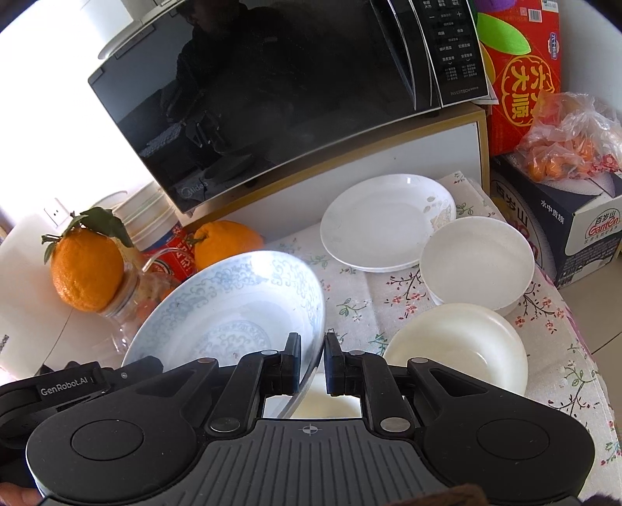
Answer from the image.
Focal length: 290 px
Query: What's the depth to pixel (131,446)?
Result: 4.2 centimeters
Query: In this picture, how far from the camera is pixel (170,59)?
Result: 22.4 centimeters
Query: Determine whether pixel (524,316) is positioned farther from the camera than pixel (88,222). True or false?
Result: false
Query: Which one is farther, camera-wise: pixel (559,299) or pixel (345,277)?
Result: pixel (345,277)
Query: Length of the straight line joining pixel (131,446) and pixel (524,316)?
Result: 29.4 centimeters
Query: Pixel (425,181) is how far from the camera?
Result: 35.8 centimeters
